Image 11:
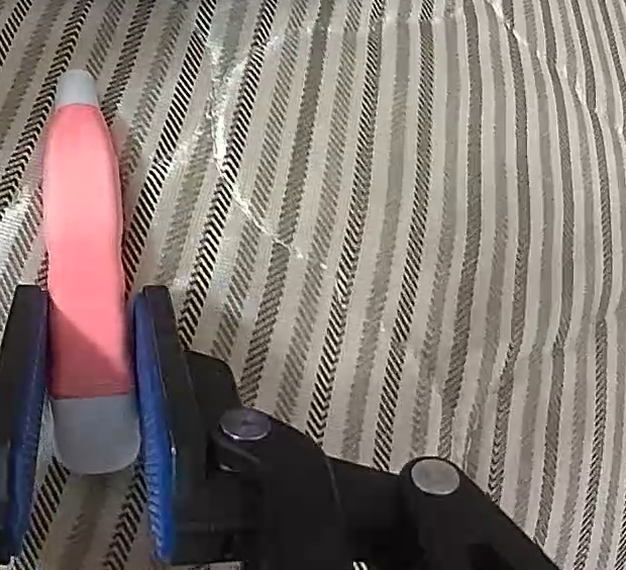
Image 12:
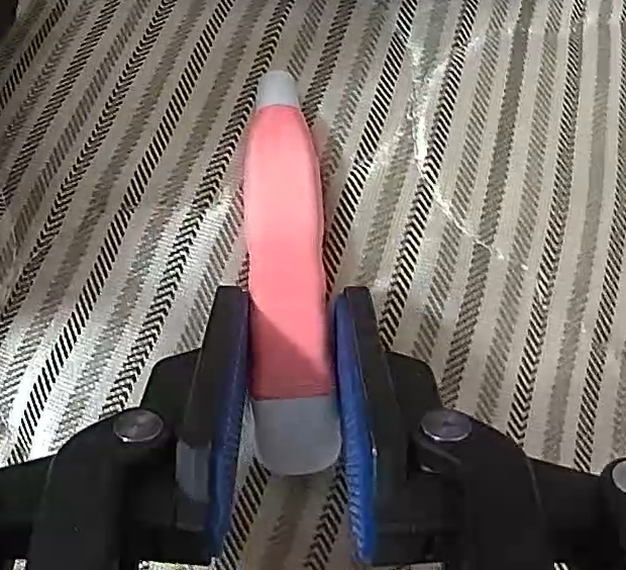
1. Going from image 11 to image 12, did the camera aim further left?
Yes.
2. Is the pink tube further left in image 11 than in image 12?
Yes.
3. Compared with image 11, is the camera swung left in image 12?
Yes.
